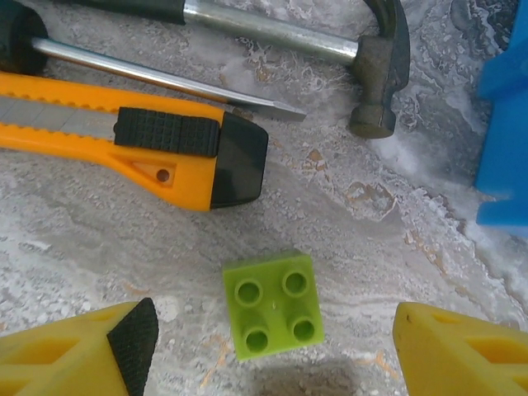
Operator: What is the current distance between the fingertips and the lime green lego @ 275,318 in cm? Roughly is fine. Leave out the unit.
Robot: 2
Operator: What is the current distance between the fingertips and the blue bin @ 503,169 in cm? Roughly is fine. Leave out the unit.
Robot: 11
